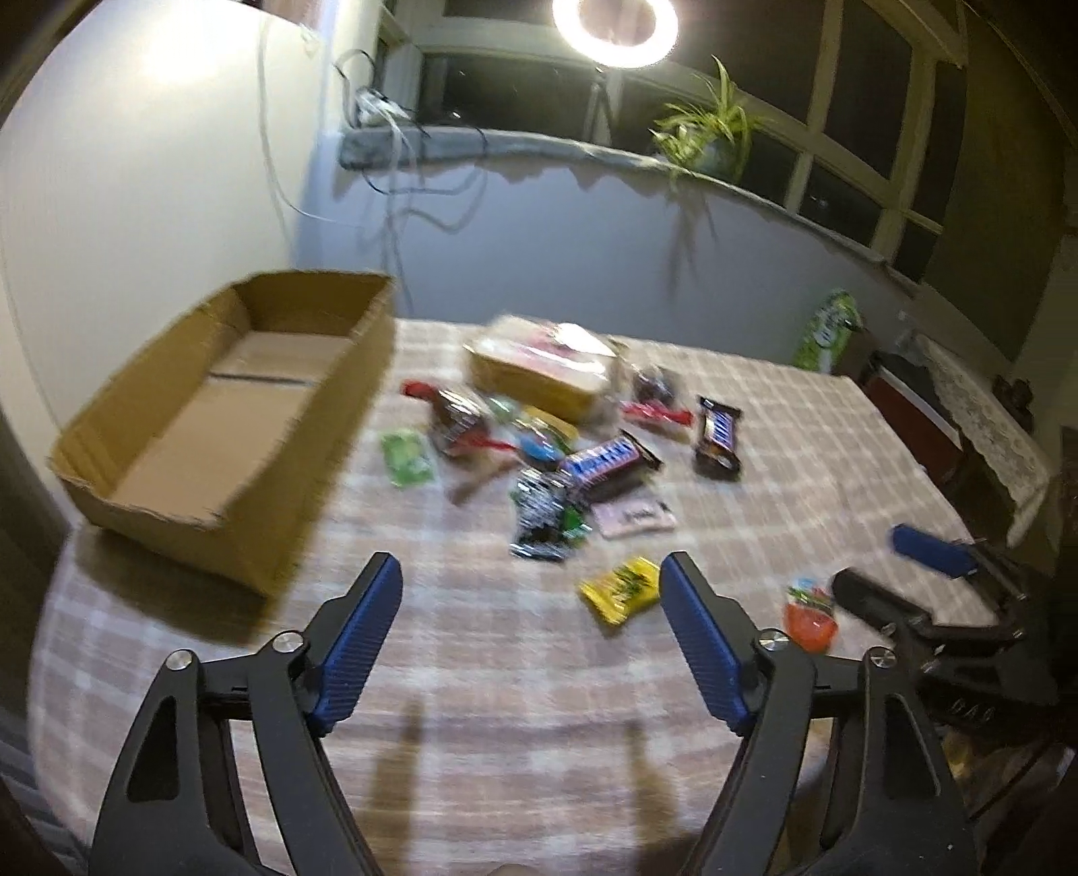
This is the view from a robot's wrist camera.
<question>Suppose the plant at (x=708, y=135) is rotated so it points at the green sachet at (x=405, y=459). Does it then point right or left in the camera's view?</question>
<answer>Left</answer>
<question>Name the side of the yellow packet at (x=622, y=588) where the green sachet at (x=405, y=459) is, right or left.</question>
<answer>Left</answer>
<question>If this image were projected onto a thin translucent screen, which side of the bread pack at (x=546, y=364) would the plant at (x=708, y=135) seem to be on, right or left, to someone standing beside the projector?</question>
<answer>Right</answer>
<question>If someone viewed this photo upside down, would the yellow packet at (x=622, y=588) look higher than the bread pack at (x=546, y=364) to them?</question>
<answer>Yes</answer>
